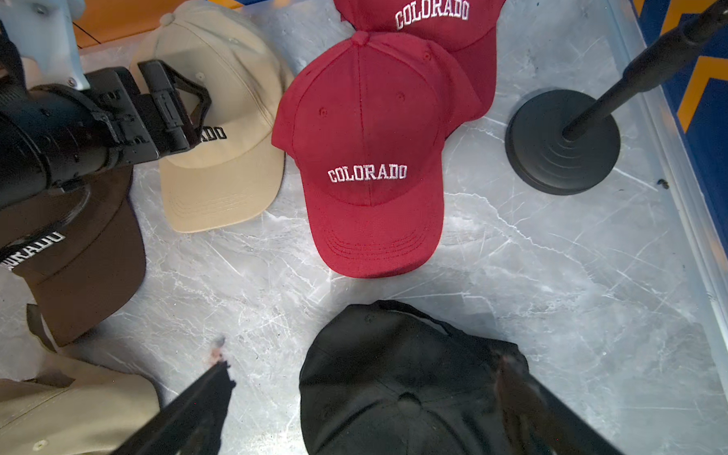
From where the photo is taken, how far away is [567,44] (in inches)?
13.16

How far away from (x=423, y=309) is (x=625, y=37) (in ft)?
1.352

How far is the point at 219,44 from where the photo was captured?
11.70 inches

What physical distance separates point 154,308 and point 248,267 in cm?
13.1

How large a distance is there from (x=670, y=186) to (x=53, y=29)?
586 millimetres

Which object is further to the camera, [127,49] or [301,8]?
[127,49]

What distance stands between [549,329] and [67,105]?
45.3 centimetres

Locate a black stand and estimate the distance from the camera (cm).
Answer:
(561,139), 29.7 cm

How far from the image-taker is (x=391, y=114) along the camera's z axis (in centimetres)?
23.8

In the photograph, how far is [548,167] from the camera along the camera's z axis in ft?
0.979

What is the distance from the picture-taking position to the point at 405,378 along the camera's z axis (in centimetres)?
20.1

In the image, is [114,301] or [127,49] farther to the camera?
[127,49]

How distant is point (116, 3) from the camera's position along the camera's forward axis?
398 mm

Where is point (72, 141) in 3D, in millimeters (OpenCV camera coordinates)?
(-200, -55, 186)

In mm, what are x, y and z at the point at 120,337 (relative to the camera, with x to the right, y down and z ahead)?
(-309, 130, 349)

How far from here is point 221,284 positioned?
343 mm

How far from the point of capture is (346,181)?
27.5 centimetres

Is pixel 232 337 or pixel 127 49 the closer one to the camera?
pixel 232 337
